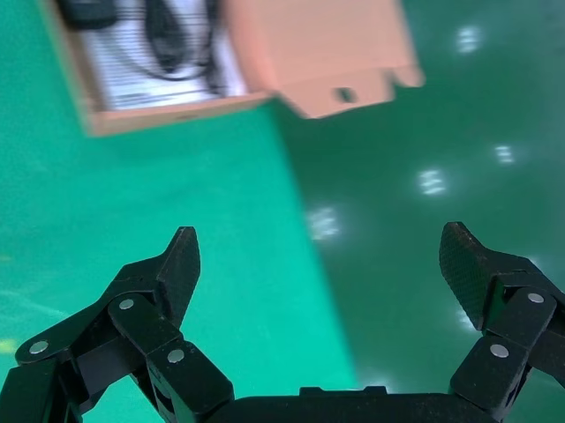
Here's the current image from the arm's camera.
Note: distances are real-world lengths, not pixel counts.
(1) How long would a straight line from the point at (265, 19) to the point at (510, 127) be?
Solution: Roughly 0.525 m in a straight line.
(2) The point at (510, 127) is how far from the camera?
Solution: About 0.693 m from the camera.
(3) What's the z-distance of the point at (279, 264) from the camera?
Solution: Its depth is about 0.448 m.
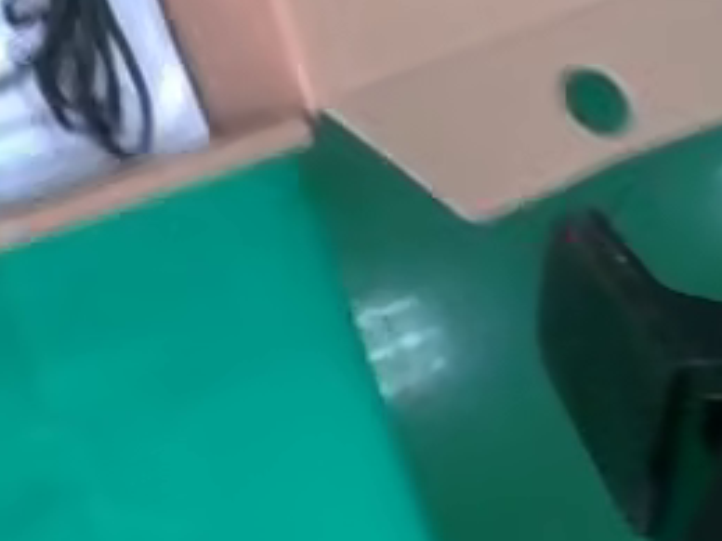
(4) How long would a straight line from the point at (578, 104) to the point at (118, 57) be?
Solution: Roughly 0.141 m in a straight line.
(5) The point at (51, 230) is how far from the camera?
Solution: About 0.313 m from the camera.
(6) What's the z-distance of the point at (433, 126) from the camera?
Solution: Its depth is about 0.348 m.
